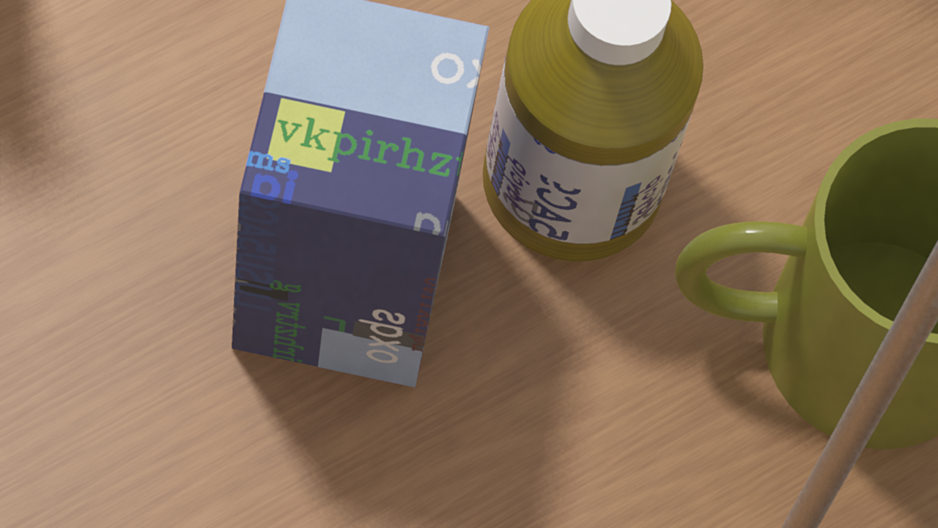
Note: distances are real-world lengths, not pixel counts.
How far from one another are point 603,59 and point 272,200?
0.11 metres

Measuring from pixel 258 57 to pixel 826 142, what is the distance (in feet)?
0.65

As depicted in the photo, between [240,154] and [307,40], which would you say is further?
[240,154]

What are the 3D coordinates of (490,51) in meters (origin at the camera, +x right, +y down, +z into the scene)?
(0.007, -0.073, 1.089)

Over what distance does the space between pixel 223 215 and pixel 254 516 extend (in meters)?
0.11

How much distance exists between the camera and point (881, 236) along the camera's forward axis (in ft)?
3.49

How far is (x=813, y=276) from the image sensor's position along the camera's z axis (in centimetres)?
97.8

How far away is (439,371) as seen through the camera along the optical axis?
103.9 centimetres

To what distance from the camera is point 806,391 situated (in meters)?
1.03

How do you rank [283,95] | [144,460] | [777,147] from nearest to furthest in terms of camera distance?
[283,95]
[144,460]
[777,147]

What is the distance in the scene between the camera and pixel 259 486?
1.02 m

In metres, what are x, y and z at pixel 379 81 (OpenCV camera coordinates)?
(-0.027, -0.054, 0.943)

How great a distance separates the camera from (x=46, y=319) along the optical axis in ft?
3.39

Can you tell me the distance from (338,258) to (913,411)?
19.7 centimetres

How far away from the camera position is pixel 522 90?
983 mm

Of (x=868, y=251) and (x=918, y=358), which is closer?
(x=918, y=358)

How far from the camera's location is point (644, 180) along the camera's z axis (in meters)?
1.01
